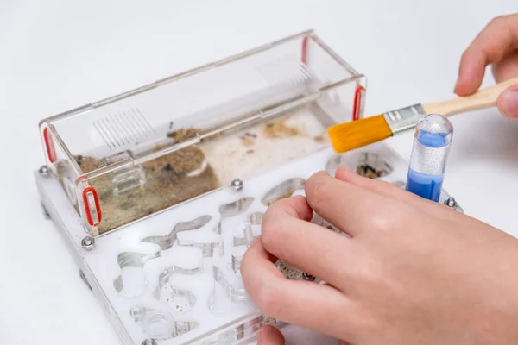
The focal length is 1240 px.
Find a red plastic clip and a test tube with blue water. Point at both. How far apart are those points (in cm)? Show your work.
Red plastic clip: pixel (88, 205), depth ≈ 70.6 cm
Test tube with blue water: pixel (429, 156), depth ≈ 66.1 cm
Difference across the image ≈ 19.0 cm
Depth difference = 70.6 − 66.1 = 4.5 cm
Straight-line distance = √(difference across the image² + depth difference²) = √(19.0² + 4.5²) = 19.5 cm
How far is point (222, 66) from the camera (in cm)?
79.3
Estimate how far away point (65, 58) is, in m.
0.851
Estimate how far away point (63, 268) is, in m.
0.717
